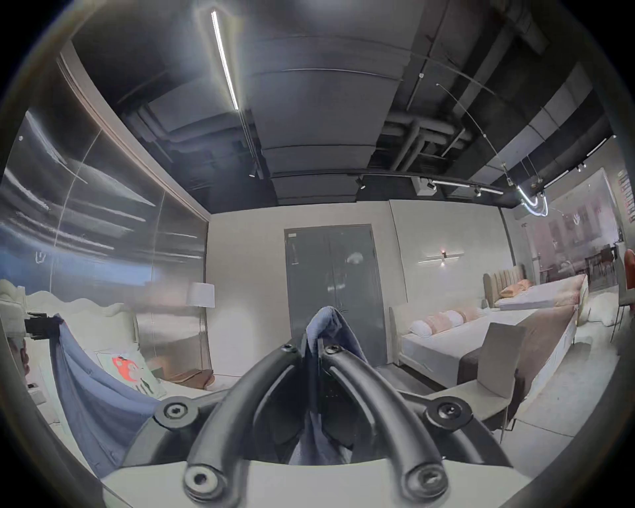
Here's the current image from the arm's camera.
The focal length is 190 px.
what is distance between the point at (378, 251) and the point at (251, 235)
Report lengths in m. Reply in plain English.
Answer:
The Euclidean distance from the point at (378, 251) to the point at (251, 235) measures 2.12 m.
Any idea how far the point at (432, 322) is from the point at (395, 357)? Report lengths in m. Reply in plain English.
Answer:
The real-world distance between the point at (432, 322) and the point at (395, 357) is approximately 0.82 m.
How far are the point at (222, 136) and the point at (402, 299) from each other? Report lengths in m. Reply in plain English.
Answer:
Measured point to point, the point at (222, 136) and the point at (402, 299) are 3.82 m apart.
Is the point at (222, 136) or is the point at (402, 299) the farther one from the camera? Reply in plain English.
Answer:
As for the point at (222, 136) and the point at (402, 299), the farther away is the point at (402, 299).
How much distance separates the camera from the point at (251, 235)? Report lengths in m. Reply in plain English.
Answer:
The camera is separated from the point at (251, 235) by 2.98 m.
which is nearer, the point at (288, 270) or the point at (432, 322)
Reply in plain English.
Answer:
Weighing the point at (288, 270) against the point at (432, 322) for camera distance, the nearer is the point at (432, 322).
